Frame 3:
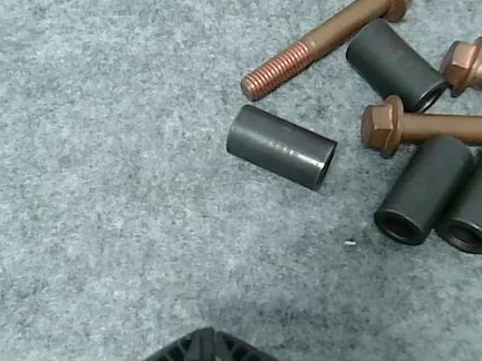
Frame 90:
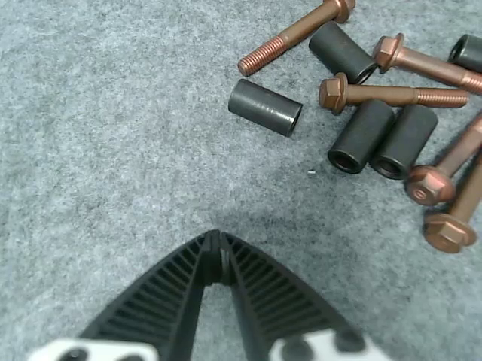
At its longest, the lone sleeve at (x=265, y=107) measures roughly 35 mm.
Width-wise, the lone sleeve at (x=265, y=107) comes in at 17 mm.
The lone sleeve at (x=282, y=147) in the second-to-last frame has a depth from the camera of 164 mm.
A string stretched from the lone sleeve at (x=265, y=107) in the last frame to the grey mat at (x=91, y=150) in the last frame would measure 91 mm.
